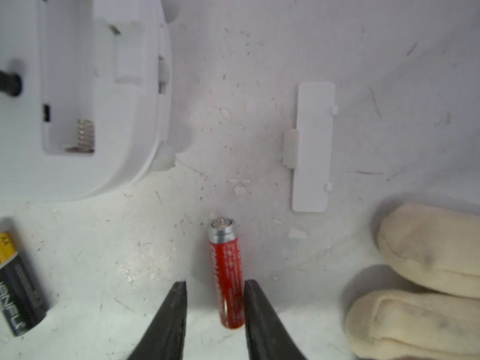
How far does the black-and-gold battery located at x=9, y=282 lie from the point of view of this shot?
~0.10 metres
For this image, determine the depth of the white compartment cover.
~0.10 metres
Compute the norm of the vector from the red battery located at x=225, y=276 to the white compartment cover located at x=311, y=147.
~0.07 metres
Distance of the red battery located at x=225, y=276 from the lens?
~0.09 metres
